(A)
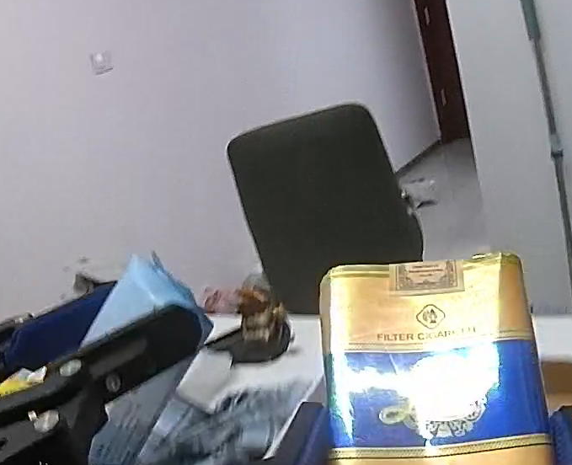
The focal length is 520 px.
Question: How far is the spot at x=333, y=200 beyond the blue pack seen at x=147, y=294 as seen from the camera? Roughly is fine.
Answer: 1.0 metres

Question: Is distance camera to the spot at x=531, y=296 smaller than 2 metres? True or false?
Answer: true

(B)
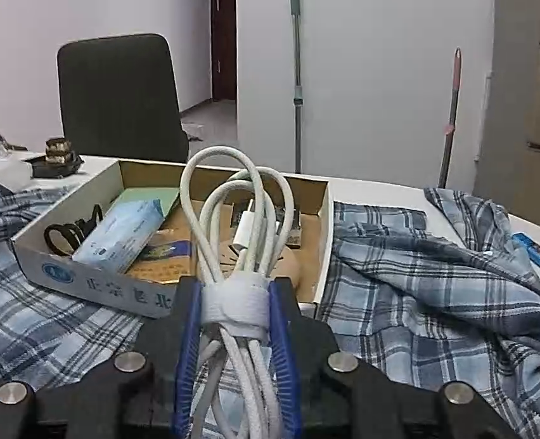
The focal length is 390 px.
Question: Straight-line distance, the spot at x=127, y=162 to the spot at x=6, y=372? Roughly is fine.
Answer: 0.3 metres

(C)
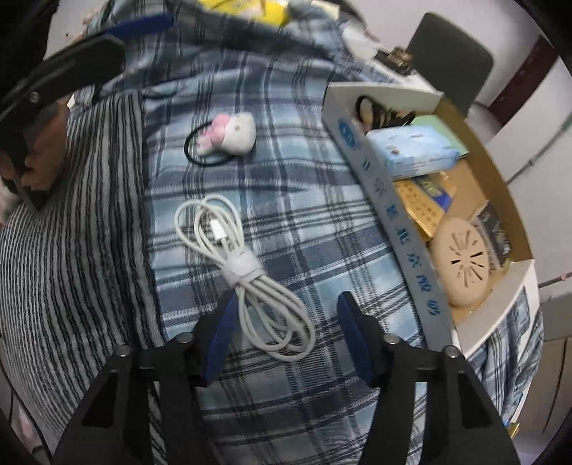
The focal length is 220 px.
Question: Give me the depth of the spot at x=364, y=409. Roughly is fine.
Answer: 0.1 metres

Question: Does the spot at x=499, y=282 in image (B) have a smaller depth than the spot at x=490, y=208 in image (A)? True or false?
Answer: true

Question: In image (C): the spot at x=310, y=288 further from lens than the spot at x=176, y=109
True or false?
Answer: false

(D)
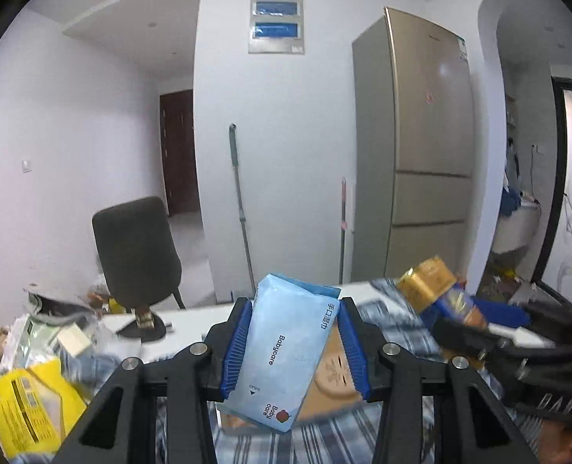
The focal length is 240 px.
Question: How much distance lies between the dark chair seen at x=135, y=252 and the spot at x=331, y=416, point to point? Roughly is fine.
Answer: 1.0 metres

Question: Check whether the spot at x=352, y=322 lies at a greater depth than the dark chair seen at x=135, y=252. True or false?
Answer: false

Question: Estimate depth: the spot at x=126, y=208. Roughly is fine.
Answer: 0.8 metres

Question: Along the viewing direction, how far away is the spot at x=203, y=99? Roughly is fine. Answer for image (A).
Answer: 2.3 metres

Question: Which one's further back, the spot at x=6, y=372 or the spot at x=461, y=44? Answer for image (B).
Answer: the spot at x=461, y=44

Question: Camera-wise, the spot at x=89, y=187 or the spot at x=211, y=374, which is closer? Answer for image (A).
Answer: the spot at x=211, y=374

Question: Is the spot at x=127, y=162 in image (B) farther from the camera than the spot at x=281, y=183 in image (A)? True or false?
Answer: false

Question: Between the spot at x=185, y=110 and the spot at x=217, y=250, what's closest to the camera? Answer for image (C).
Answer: the spot at x=217, y=250

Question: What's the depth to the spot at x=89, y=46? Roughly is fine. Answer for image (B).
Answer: 0.9 metres

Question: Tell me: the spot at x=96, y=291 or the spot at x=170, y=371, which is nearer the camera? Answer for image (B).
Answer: the spot at x=170, y=371

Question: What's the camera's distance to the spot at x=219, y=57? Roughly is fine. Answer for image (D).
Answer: 1.1 metres

